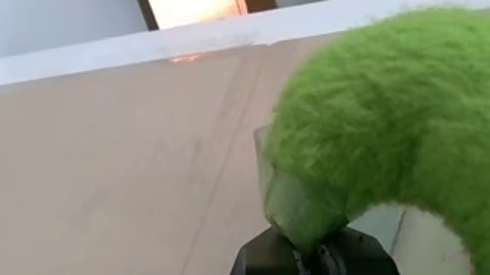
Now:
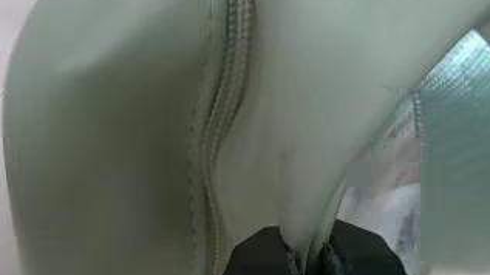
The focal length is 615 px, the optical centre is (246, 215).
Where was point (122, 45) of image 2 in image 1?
out of view
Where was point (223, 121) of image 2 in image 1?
out of view
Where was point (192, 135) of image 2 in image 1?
out of view
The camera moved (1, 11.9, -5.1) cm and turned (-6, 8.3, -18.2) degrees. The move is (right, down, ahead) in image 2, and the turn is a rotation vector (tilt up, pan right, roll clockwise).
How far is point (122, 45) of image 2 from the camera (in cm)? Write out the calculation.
In image 1: out of view, so can't triangulate
Depth by eye ≈ 10.7 cm
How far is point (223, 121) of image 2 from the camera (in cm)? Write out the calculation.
In image 1: out of view, so can't triangulate
Depth by eye ≈ 11.4 cm
